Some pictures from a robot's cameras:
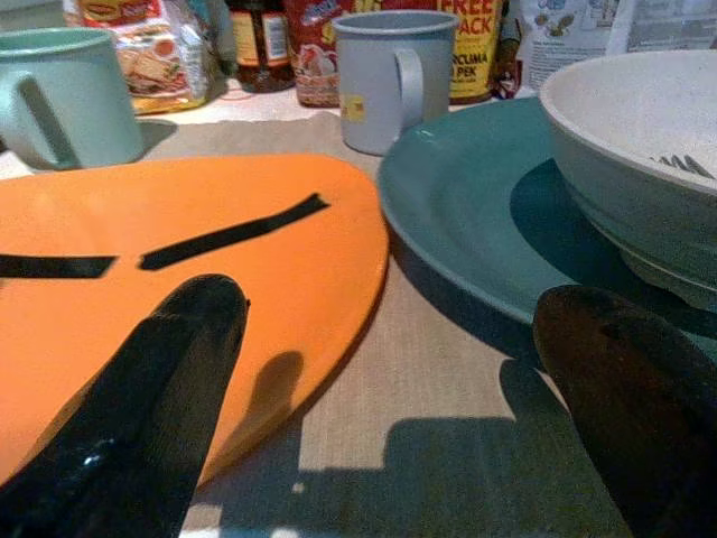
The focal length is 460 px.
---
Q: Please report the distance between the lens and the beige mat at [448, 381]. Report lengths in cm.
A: About 14.5 cm
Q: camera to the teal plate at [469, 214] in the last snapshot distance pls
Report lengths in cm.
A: About 20.5 cm
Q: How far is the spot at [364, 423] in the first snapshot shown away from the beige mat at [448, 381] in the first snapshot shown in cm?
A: About 3.0 cm
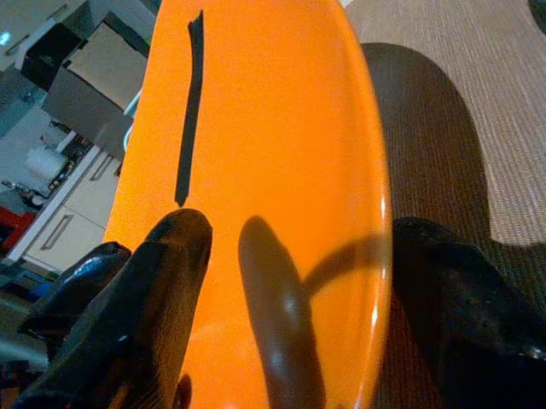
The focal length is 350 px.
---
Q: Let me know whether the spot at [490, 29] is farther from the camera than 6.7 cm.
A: Yes
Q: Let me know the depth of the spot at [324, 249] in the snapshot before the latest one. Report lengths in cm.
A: About 19.2 cm
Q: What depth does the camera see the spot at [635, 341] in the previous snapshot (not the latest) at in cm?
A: About 7.1 cm
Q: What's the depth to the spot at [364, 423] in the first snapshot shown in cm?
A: About 13.6 cm
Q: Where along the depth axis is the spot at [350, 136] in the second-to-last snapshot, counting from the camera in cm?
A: About 28.8 cm
